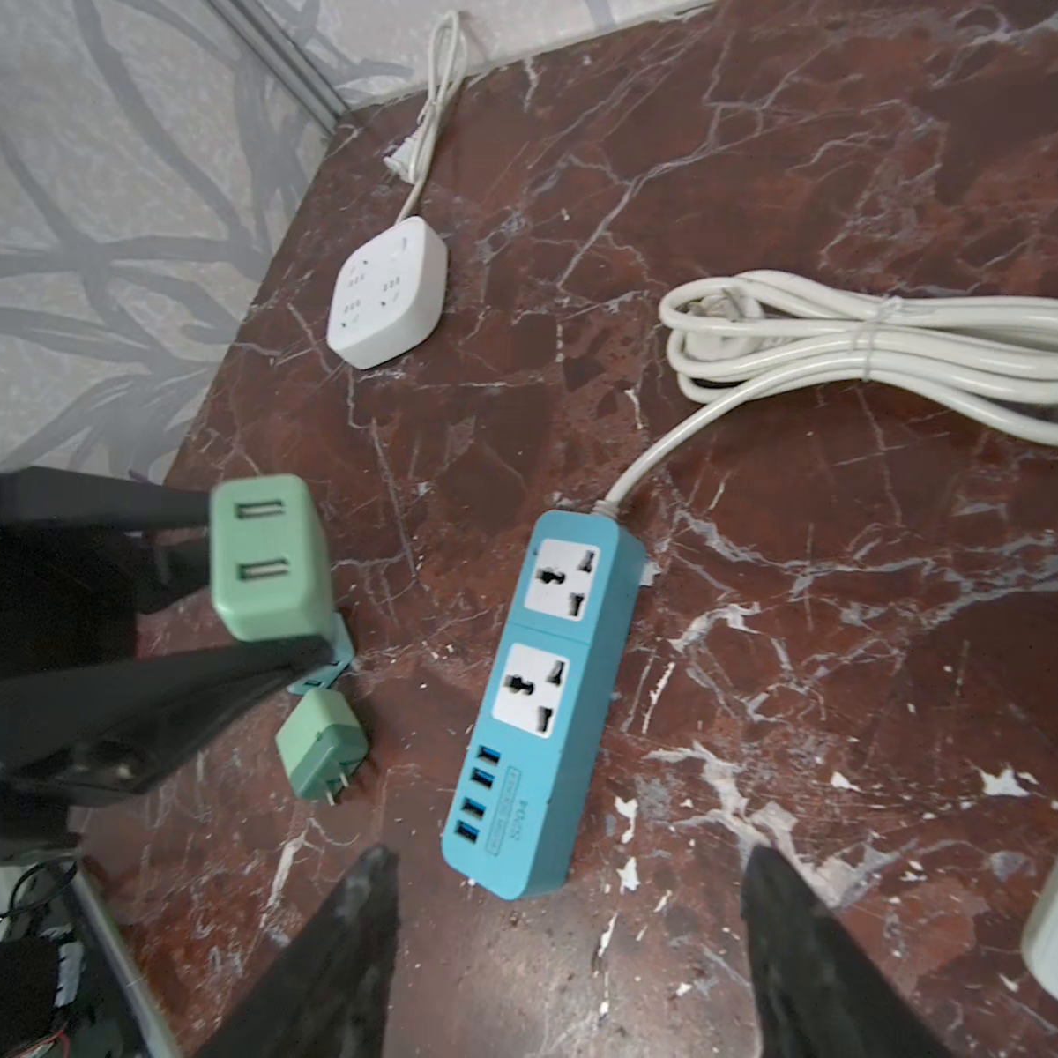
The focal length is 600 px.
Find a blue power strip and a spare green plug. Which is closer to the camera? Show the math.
Blue power strip: pixel (544, 697), depth ≈ 26.8 cm
Spare green plug: pixel (323, 746), depth ≈ 33.5 cm
Depths: 26.8 < 33.5
Closer to the camera: blue power strip
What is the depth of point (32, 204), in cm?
55.7
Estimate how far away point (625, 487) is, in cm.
30.4
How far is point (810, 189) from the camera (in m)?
0.317
